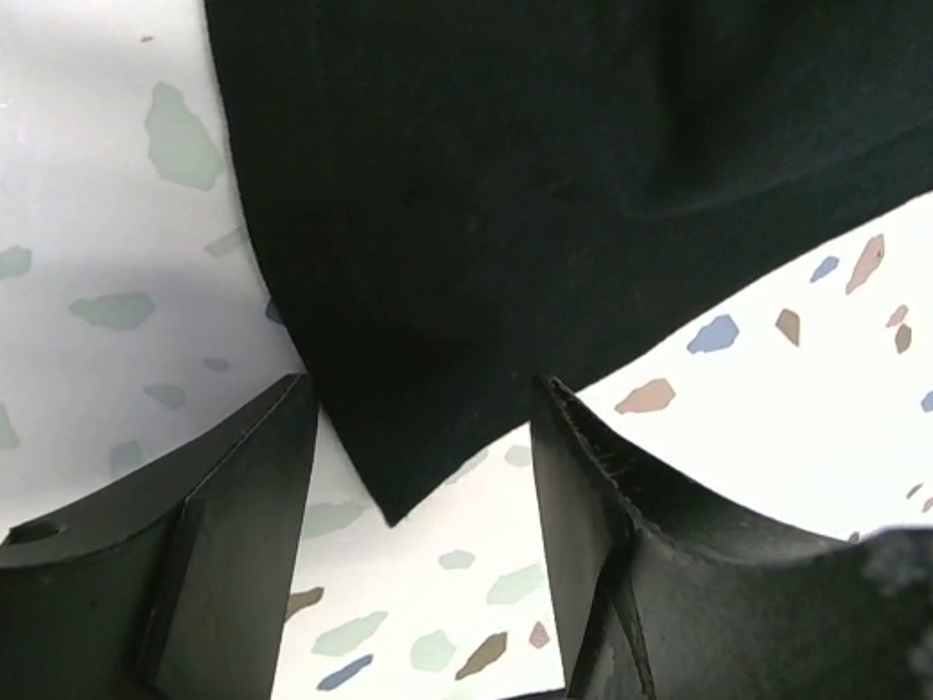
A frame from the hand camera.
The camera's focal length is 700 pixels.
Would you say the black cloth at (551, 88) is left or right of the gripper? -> right
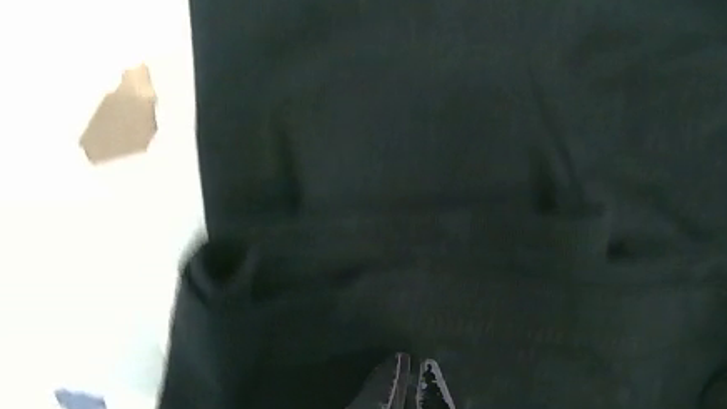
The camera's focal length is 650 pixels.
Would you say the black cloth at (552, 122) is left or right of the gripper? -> right
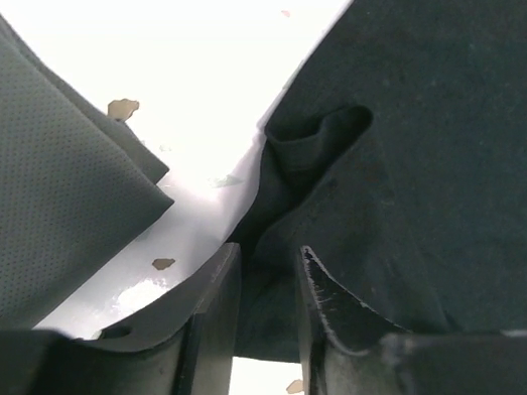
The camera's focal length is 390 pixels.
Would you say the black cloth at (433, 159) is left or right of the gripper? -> right
